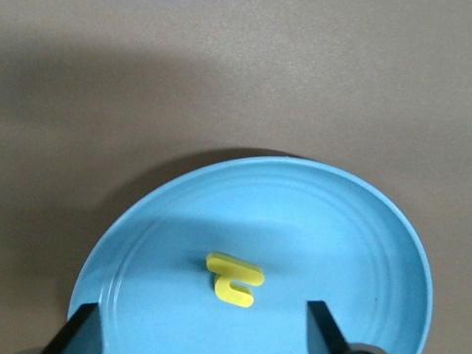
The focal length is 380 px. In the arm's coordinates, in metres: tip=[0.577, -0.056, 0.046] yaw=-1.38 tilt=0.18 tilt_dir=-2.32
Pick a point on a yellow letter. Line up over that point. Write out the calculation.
Yellow letter: at (233, 278)
Spot straight below the gripper: (199, 261)
Gap right in the image ≈ 0.018 m
Gap up in the image ≈ -0.008 m
Image right, in the arm's axes = (cos(yaw), sin(yaw)) = (cos(-1.38), sin(-1.38)) = (0.190, -0.982)
Image up, in the arm's axes = (-sin(yaw), cos(yaw)) = (0.982, 0.190)
Move = gap right * image right + gap up * image up = 0.018 * (0.190, -0.982) + (-0.008) * (0.982, 0.190) = (-0.004, -0.019) m
Target = tip + move = (0.577, -0.056) + (-0.004, -0.019) = (0.573, -0.075) m
Distance to move = sqrt((-0.004)^2 + (-0.019)^2) = 0.019 m
Lined up already (within 0.02 m)? 0.019 < 0.02, so yes
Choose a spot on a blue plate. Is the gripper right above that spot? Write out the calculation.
Blue plate: at (344, 230)
Spot straight below the gripper: (199, 261)
Gap right in the image ≈ 0.081 m
Gap up in the image ≈ 0.014 m
Image right, in the arm's axes = (cos(yaw), sin(yaw)) = (cos(-1.38), sin(-1.38)) = (0.190, -0.982)
Image up, in the arm's axes = (-sin(yaw), cos(yaw)) = (0.982, 0.190)
Move = gap right * image right + gap up * image up = 0.081 * (0.190, -0.982) + 0.014 * (0.982, 0.190) = (0.029, -0.077) m
Target = tip + move = (0.577, -0.056) + (0.029, -0.077) = (0.606, -0.133) m
Distance to move = sqrt(0.029^2 + (-0.077)^2) = 0.082 m
Lined up (within 0.02 m)? 0.082 >= 0.02, so no
